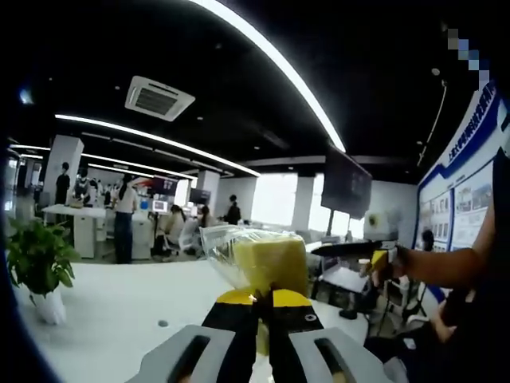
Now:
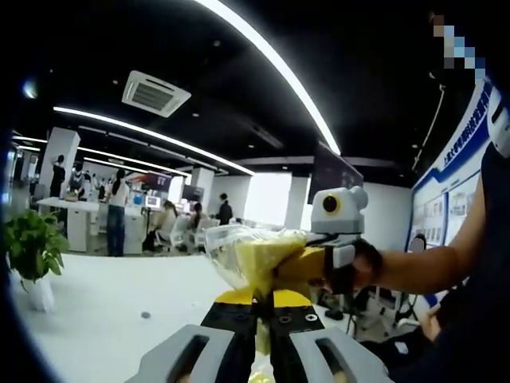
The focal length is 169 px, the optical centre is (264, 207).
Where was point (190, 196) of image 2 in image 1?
[197, 200]
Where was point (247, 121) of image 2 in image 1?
[252, 123]
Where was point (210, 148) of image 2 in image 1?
[216, 150]
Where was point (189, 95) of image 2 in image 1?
[193, 98]
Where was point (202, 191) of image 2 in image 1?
[209, 193]
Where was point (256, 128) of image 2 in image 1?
[262, 129]
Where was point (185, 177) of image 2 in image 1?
[190, 180]
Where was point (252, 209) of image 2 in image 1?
[259, 210]
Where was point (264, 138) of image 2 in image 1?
[269, 139]
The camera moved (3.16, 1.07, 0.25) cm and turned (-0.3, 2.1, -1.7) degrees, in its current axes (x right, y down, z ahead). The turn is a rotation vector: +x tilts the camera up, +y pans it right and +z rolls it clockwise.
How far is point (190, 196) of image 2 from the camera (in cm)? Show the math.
Same point in image 1: (197, 200)
Lens distortion: small
Without the rotation = (197, 200) rotated by (0.3, -2.1, 1.7) degrees = (190, 197)
Disparity in y = 197 - 196 = 1 px, too small to triangulate
Depth by eye ~ 341.5 cm
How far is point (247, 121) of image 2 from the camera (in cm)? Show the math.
Same point in image 1: (252, 123)
Lens distortion: too large to triangulate
Depth by eye ~ 283.2 cm
